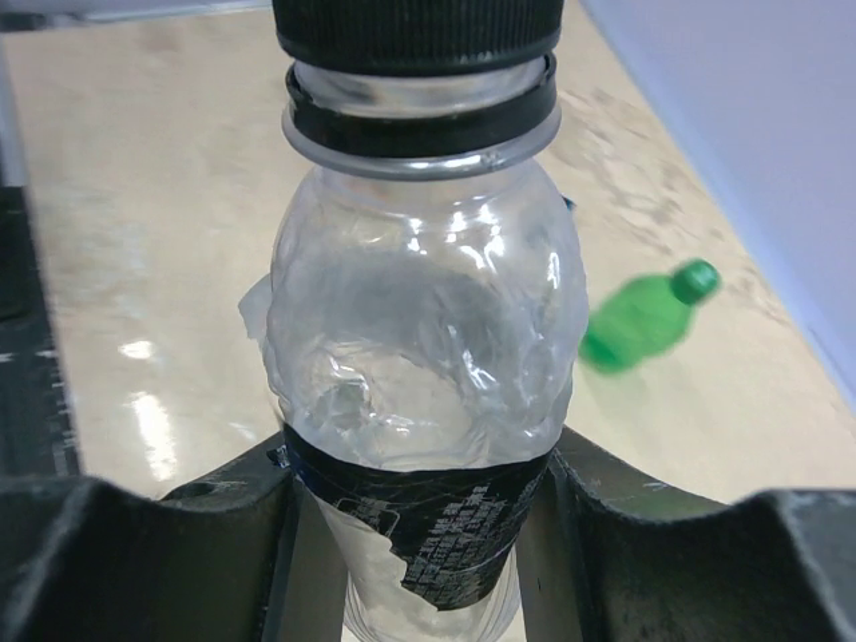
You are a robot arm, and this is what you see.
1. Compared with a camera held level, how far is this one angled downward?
64 deg
